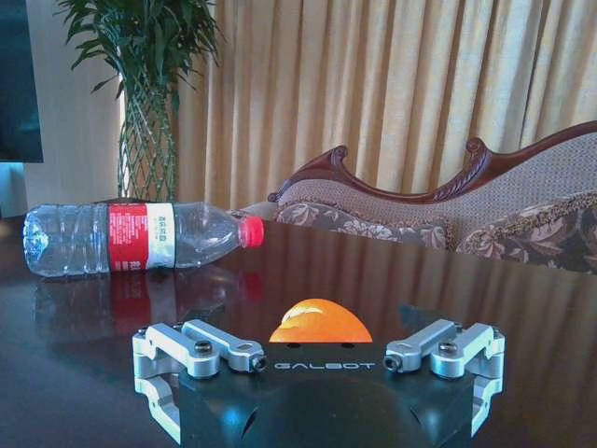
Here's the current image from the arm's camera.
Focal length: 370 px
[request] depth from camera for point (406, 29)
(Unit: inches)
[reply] around 76.4 inches
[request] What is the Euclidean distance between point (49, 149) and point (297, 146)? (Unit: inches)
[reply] around 60.4 inches
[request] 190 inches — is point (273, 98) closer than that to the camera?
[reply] yes
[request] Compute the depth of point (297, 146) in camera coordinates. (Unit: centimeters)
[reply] around 231.3 centimeters
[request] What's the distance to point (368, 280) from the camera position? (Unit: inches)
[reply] around 14.2 inches
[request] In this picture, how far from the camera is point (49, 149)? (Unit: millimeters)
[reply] around 2239 millimeters
